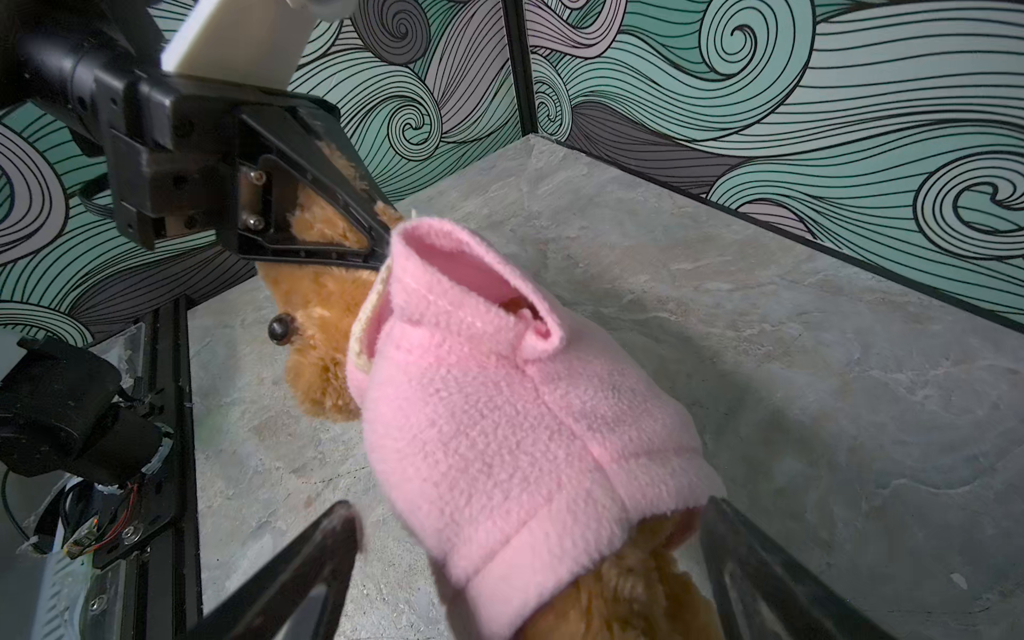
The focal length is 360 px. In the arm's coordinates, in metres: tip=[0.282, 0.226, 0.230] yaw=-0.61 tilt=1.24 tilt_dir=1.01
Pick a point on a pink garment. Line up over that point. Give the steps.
Pink garment: pixel (531, 445)
Spot straight below the gripper: (522, 520)
Error right in the image ≈ 0.006 m
Error up in the image ≈ 0.008 m
Image right, in the arm's axes = (cos(yaw), sin(yaw)) = (cos(-0.61), sin(-0.61)) = (0.820, -0.573)
Image up, in the arm's axes = (-sin(yaw), cos(yaw)) = (0.573, 0.820)
Move = error right × image right + error up × image up = 0.006 × (0.820, -0.573) + 0.008 × (0.573, 0.820) = (0.010, 0.003) m
Goal = tip + move = (0.282, 0.226) + (0.010, 0.003) = (0.292, 0.229) m
Length of the move = √(0.010² + 0.003²) = 0.010 m
Lined up already (within 0.02 m)? 0.010 < 0.02, so yes
